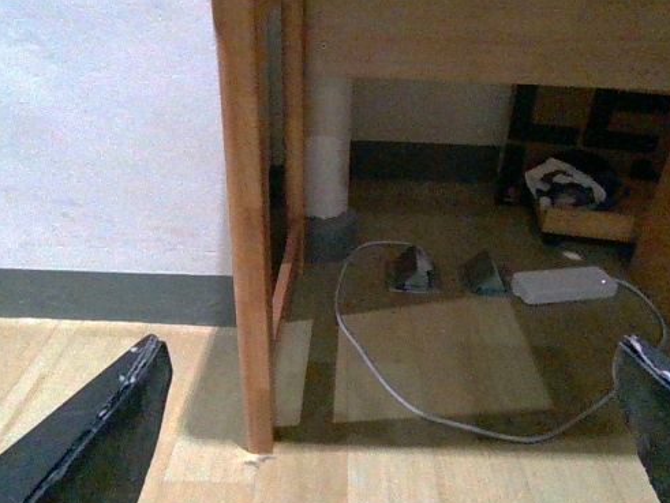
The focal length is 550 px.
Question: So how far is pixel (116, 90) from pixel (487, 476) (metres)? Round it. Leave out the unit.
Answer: 0.74

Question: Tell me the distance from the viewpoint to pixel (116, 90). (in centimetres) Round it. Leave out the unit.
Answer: 80

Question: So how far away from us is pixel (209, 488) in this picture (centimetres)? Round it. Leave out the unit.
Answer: 68

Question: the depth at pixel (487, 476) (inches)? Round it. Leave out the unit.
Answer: 27

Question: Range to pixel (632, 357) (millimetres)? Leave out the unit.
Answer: 94

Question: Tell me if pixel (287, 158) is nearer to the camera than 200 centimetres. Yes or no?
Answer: yes

